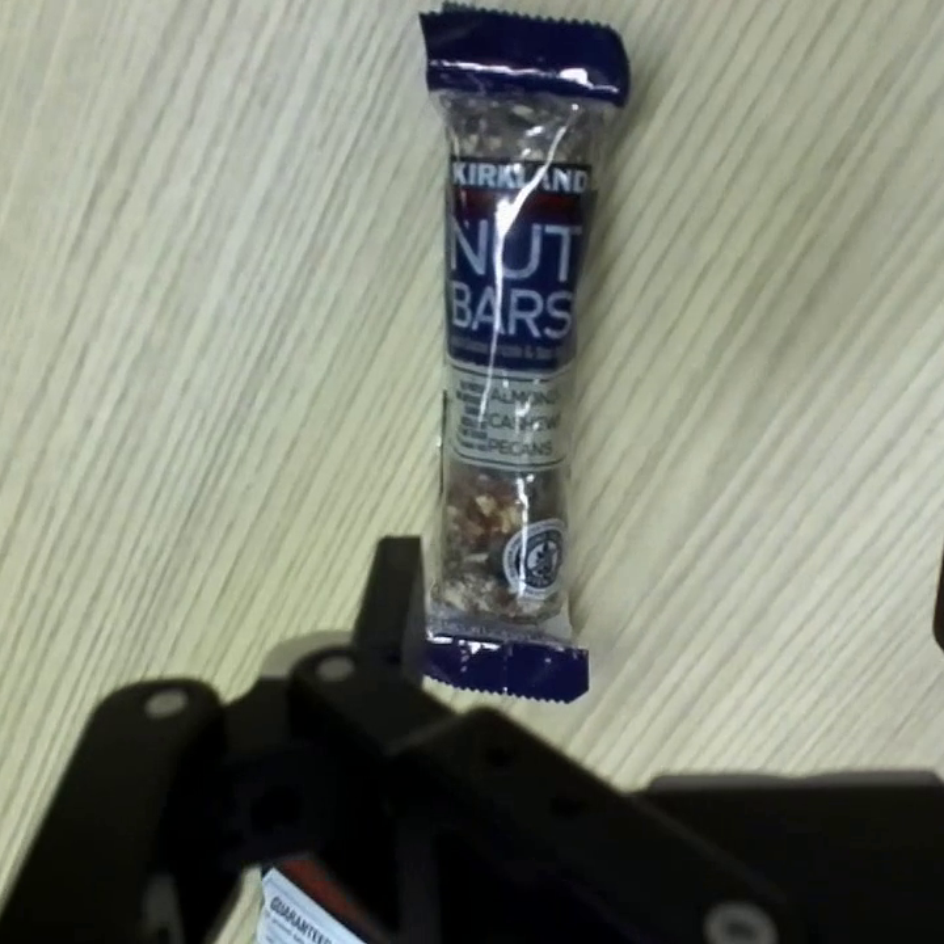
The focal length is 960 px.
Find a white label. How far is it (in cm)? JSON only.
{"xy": [508, 434], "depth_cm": 22.4}
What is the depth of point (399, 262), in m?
0.24
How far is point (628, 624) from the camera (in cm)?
25.9
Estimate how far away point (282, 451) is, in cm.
25.9
